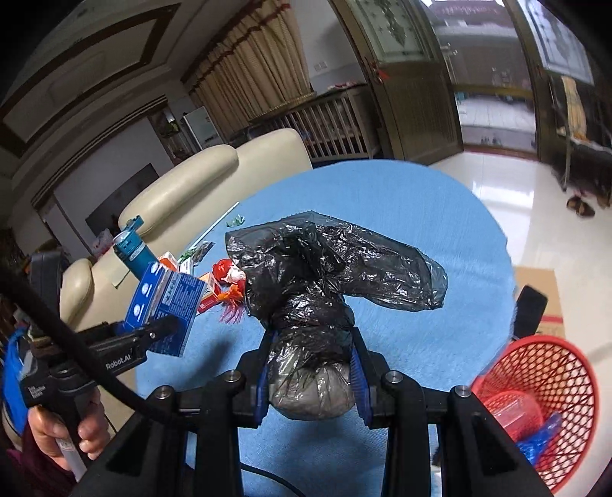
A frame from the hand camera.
Between the spot at pixel (280,353) and the spot at pixel (495,168), the more distant from the lens is the spot at pixel (495,168).
Of the spot at pixel (121,238) and the spot at pixel (430,156), the one with the larger depth is the spot at pixel (430,156).
The depth of the spot at pixel (438,383) is 6.9 inches.
Ranking the spot at pixel (481,384) and the spot at pixel (388,125) by depth, the farther comes out as the spot at pixel (388,125).
